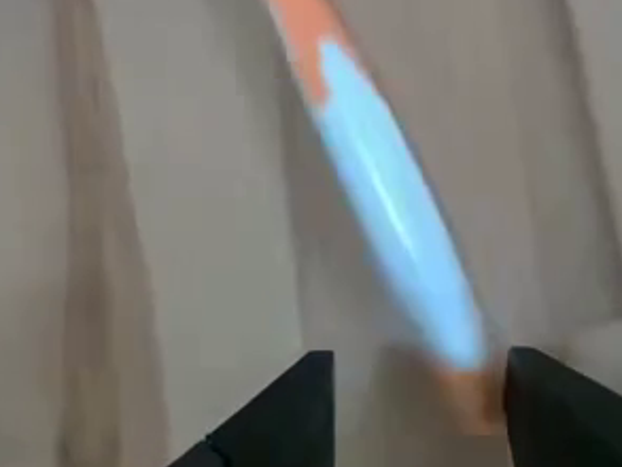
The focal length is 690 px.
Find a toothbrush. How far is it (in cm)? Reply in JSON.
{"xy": [364, 139], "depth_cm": 12.6}
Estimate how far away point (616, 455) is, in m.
0.071
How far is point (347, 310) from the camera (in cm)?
13.0
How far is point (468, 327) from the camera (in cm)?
11.9
